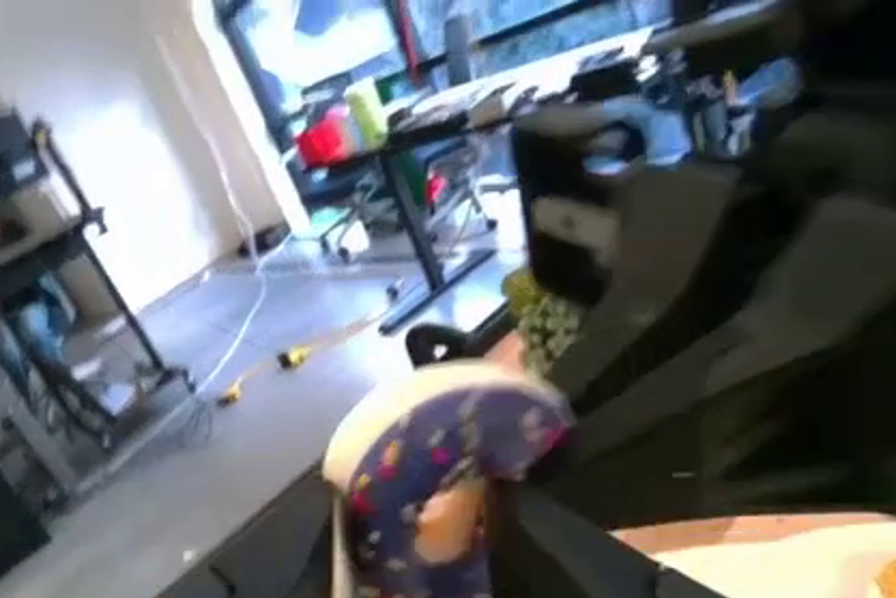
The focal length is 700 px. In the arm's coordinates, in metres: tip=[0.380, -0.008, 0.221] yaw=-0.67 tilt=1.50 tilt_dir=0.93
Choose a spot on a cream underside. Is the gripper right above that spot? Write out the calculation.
Cream underside: pixel (372, 424)
Where the gripper would land: (416, 516)
Gap right in the image ≈ -0.001 m
Gap up in the image ≈ -0.001 m
Image right, in the arm's axes = (cos(yaw), sin(yaw)) = (cos(-0.67), sin(-0.67)) = (0.784, -0.621)
Image up, in the arm's axes = (-sin(yaw), cos(yaw)) = (0.621, 0.784)
Move = gap right × image right + gap up × image up = -0.001 × (0.784, -0.621) + (-0.001) × (0.621, 0.784) = (-0.001, 0.000) m
Goal = tip + move = (0.380, -0.008) + (-0.001, 0.000) = (0.379, -0.008) m
Distance to move = √((-0.001)² + 0.000²) = 0.001 m
Lined up (within 0.02 m)? 0.001 < 0.02, so yes
